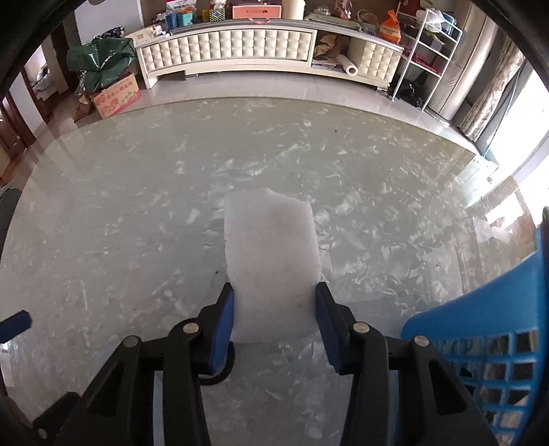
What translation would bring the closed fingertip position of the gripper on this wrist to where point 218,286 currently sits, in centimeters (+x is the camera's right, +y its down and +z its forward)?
(-4.1, 0.1, 1.2)

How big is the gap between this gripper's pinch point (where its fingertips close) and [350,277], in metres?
0.059

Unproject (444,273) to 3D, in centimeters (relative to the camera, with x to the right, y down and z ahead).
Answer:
(16.5, 3.9, 15.4)

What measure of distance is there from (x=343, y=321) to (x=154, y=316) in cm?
12.9

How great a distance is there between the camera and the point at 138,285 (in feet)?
0.444

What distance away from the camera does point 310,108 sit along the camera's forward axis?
0.772 feet

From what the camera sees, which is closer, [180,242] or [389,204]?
[180,242]

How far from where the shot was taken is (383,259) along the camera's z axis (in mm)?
157

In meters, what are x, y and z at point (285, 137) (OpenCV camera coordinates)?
(0.010, -0.103, 0.207)

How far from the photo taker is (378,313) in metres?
0.139

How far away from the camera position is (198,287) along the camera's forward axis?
0.140 metres

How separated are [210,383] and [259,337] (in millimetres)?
53

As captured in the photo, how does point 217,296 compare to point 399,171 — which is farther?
point 399,171

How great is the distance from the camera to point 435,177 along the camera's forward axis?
0.207 m

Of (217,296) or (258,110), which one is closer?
(217,296)

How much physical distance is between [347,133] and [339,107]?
6.1 cm

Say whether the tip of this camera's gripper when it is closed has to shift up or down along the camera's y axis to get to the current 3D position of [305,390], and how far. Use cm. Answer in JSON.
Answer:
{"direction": "down", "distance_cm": 7.1}

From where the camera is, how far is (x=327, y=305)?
93 mm

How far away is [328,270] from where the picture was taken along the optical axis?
15.1 centimetres

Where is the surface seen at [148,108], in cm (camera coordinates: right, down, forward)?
(-19.2, -18.8, 23.0)

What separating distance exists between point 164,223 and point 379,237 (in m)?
0.183

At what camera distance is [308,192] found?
17.9 cm

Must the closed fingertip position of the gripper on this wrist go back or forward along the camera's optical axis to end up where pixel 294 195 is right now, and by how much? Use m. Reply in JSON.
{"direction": "forward", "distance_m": 0.047}

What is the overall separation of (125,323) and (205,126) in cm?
21.6

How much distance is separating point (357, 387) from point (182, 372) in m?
0.055

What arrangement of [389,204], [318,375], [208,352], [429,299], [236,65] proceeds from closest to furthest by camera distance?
[208,352]
[318,375]
[429,299]
[389,204]
[236,65]

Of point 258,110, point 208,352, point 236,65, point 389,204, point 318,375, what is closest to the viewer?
point 208,352
